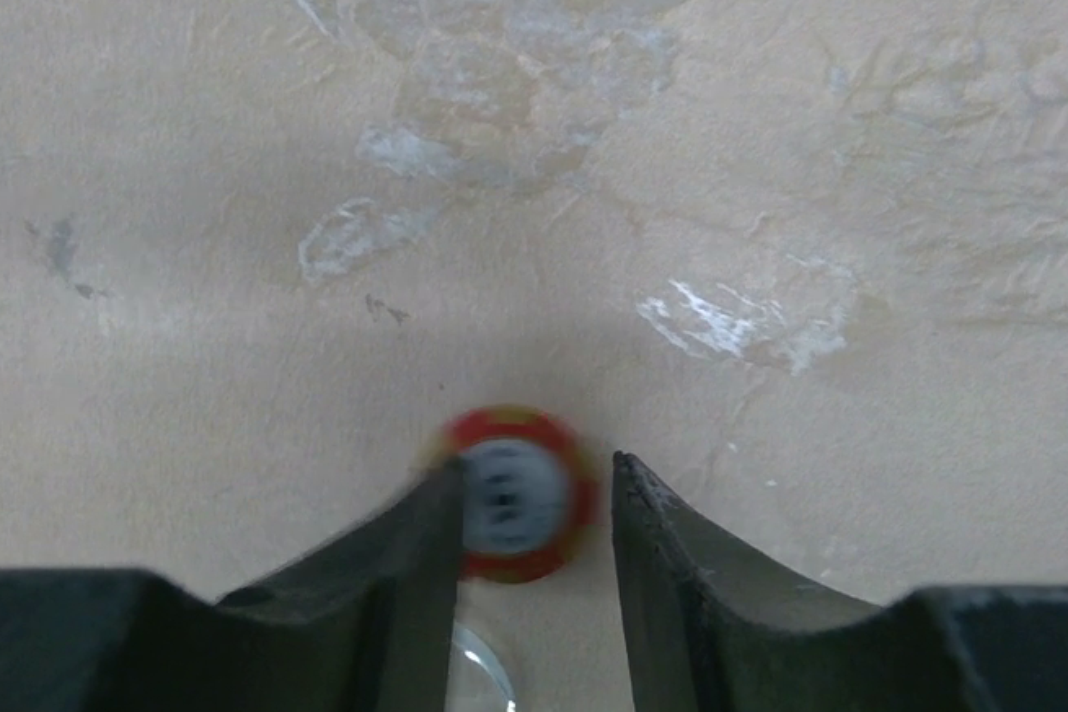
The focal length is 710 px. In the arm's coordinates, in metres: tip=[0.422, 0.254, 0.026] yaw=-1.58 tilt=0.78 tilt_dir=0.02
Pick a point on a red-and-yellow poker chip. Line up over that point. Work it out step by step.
Red-and-yellow poker chip: pixel (532, 481)
Going straight down, the gripper lands at: (539, 472)
Error right in the image ~ -0.002 m
Error up in the image ~ -0.002 m
Image right, in the arm's axes = (cos(yaw), sin(yaw)) = (cos(-1.58), sin(-1.58)) = (-0.009, -1.000)
Image up, in the arm's axes = (-sin(yaw), cos(yaw)) = (1.000, -0.009)
Move = error right * image right + error up * image up = -0.002 * (-0.009, -1.000) + (-0.002) * (1.000, -0.009) = (-0.002, 0.002) m
Goal = tip + move = (0.422, 0.254) + (-0.002, 0.002) = (0.420, 0.256) m
Length of the move = sqrt((-0.002)**2 + 0.002**2) = 0.003 m
Lined up before the move (within 0.02 m)? 0.003 < 0.02, so yes
